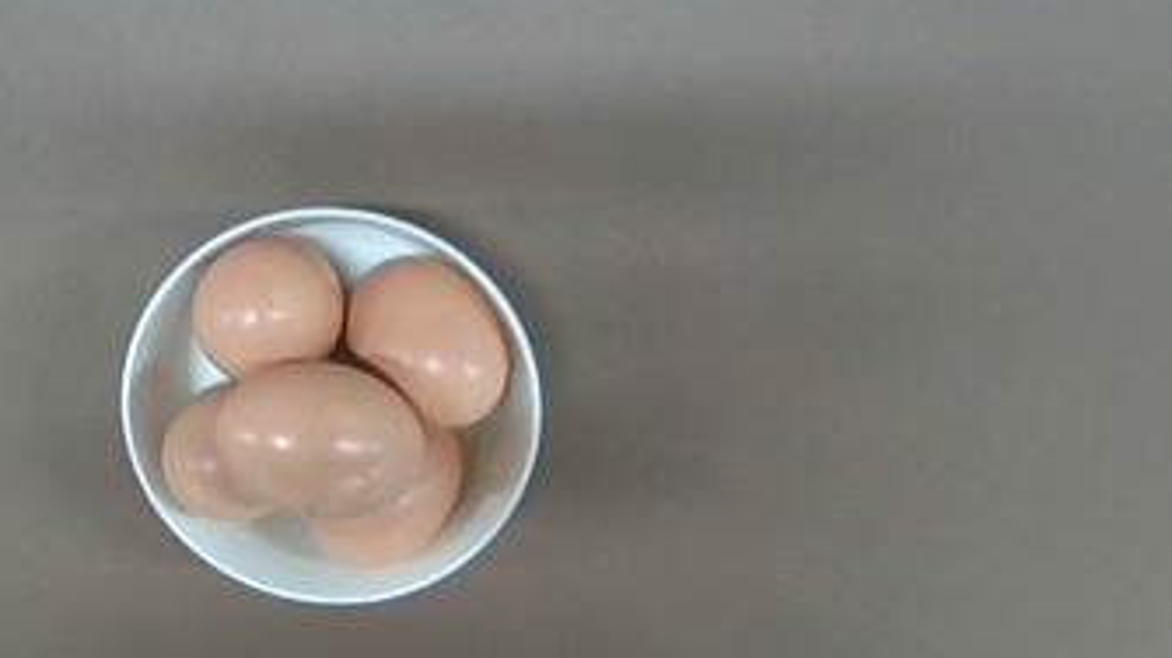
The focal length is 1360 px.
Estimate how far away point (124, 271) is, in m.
0.42
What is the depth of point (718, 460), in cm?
43.1
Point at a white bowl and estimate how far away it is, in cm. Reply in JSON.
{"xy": [271, 558], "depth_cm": 40.5}
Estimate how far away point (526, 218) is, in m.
0.41
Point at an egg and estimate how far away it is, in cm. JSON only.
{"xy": [309, 435], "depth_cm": 35.5}
